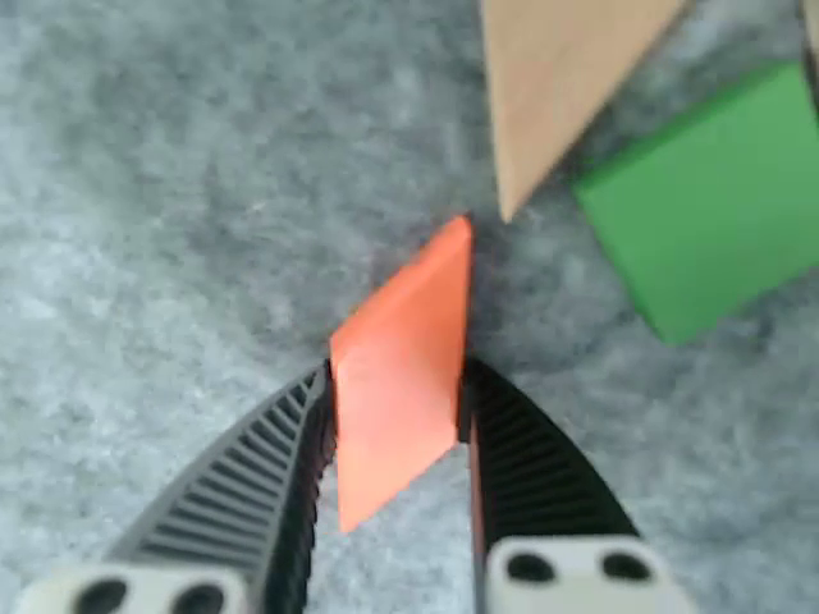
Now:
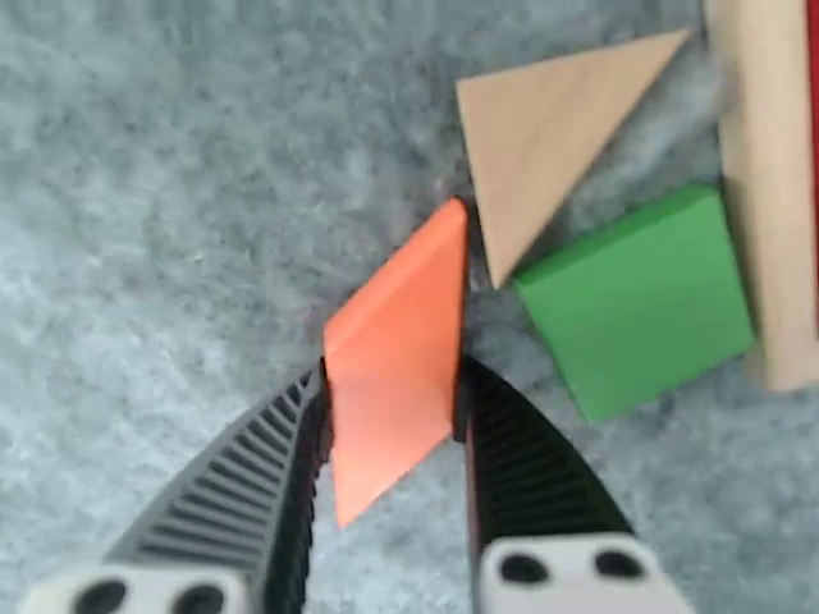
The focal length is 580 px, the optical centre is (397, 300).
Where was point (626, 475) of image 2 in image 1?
[725, 408]
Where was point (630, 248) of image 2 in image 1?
[711, 141]
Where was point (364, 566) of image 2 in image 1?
[452, 531]
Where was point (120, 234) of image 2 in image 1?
[182, 191]
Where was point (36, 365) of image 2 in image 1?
[111, 336]
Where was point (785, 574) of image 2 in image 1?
out of view
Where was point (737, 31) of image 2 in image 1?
out of view
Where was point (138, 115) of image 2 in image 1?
[190, 62]
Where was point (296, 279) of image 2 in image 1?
[357, 223]
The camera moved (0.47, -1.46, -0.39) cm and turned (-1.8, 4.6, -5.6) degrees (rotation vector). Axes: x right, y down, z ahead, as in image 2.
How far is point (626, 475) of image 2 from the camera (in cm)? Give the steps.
Match in image 1: (725, 408)
Lens distortion: small
Without the rotation = (725, 408) rotated by (1.8, -4.6, 5.6) degrees = (654, 413)
Disparity in y = 413 - 475 = -62 px
Pixels from centre = 413 - 300 = 113 px
Depth = (focal length × move down - pixels from centre × move ahead) / disparity = (580 × (-1.46) - 113 × (-0.39)) / (-62) = (-846.8 - (-44.07)) / (-62) = -802.73 / (-62) = 12.9 cm
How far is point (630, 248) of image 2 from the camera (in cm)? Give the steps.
Match in image 1: (711, 141)
Lens distortion: small
Without the rotation = (711, 141) rotated by (1.8, -4.6, 5.6) degrees = (670, 156)
Disparity in y = 156 - 248 = -92 px
Pixels from centre = 156 - 300 = -144 px
Depth = (focal length × move down - pixels from centre × move ahead) / disparity = (580 × (-1.46) - (-144) × (-0.39)) / (-92) = (-846.8 - 56.16) / (-92) = -902.96 / (-92) = 9.8 cm
